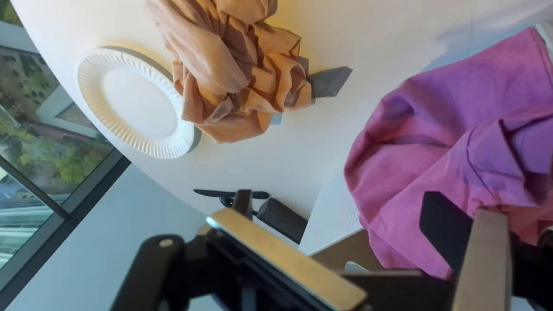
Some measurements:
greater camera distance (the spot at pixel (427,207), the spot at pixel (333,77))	The spot at pixel (333,77).
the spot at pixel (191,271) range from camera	0.11 m.
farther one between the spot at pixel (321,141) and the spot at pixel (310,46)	The spot at pixel (321,141).
